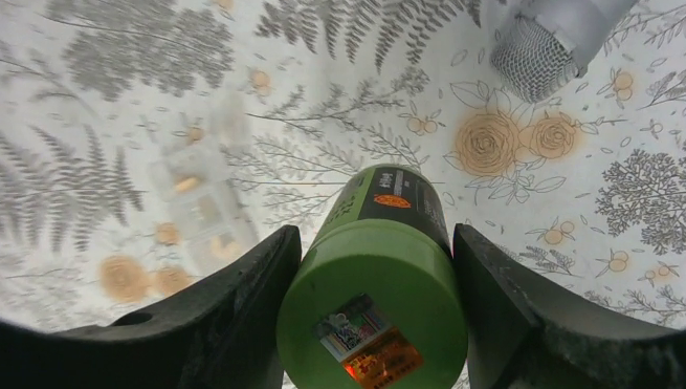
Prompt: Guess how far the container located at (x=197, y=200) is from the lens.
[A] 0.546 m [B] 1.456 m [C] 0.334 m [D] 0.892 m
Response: C

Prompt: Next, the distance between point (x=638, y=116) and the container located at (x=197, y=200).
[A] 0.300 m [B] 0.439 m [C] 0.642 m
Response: A

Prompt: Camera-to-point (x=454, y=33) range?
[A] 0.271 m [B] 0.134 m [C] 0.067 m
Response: A

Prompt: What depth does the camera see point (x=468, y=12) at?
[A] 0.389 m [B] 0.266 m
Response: B

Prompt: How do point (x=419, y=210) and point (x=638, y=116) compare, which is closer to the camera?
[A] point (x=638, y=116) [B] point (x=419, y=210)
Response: B

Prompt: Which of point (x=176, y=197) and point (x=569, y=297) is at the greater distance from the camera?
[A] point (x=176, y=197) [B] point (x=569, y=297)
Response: A

